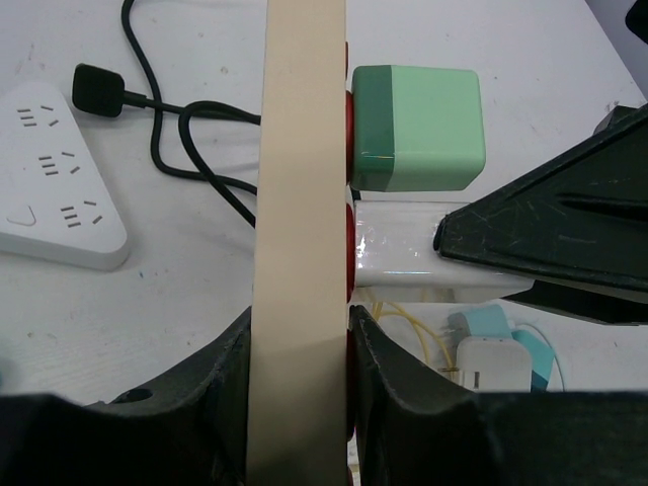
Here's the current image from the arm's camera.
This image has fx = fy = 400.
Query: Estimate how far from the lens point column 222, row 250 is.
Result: About 0.322 m
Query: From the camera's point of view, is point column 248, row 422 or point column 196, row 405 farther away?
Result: Point column 248, row 422
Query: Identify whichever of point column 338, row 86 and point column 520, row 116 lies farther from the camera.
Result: Point column 520, row 116
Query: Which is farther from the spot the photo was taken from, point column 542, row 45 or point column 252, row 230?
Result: Point column 542, row 45
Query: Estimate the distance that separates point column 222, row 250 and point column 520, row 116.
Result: About 0.410 m
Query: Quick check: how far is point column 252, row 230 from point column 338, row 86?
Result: About 0.218 m
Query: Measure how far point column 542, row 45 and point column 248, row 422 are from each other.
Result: About 0.663 m
